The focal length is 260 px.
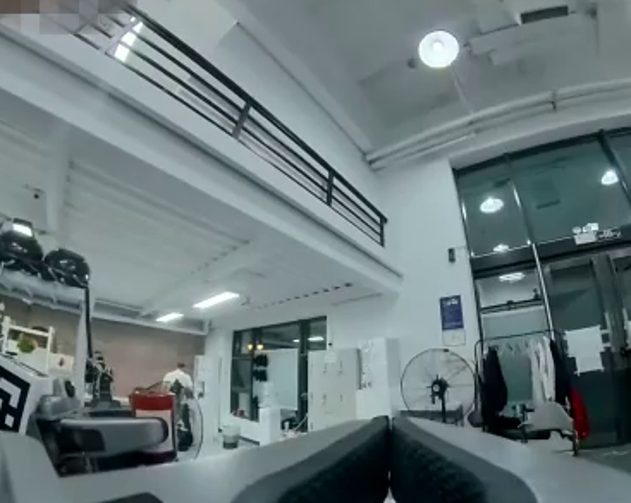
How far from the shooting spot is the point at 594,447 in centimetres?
137.3

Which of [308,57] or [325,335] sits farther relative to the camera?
[325,335]

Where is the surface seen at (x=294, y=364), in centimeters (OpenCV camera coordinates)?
(-49.7, 229.7, 510.7)

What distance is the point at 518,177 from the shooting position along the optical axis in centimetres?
338.8

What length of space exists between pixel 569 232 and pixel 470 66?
10.725ft

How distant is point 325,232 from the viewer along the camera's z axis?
2.750 m

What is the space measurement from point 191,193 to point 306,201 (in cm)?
101.3

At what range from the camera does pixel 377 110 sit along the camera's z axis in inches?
192.03

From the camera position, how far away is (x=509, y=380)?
7.903 feet

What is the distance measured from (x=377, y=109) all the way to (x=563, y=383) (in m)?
5.460

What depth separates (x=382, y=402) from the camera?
281.8cm

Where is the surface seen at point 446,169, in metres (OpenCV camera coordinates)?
(2.148, -1.485, 4.009)

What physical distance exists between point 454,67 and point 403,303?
4.091 m

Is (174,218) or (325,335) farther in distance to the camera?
(325,335)

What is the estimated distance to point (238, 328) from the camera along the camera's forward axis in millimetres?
6453

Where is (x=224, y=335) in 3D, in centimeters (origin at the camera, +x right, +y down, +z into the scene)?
(-248.3, 215.1, 678.0)

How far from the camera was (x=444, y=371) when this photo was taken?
2353mm

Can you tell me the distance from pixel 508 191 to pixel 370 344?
330.5 cm

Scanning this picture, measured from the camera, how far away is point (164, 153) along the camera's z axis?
1.781 m

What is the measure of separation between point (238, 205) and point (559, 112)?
16.200 ft

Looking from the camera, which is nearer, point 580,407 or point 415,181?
point 580,407
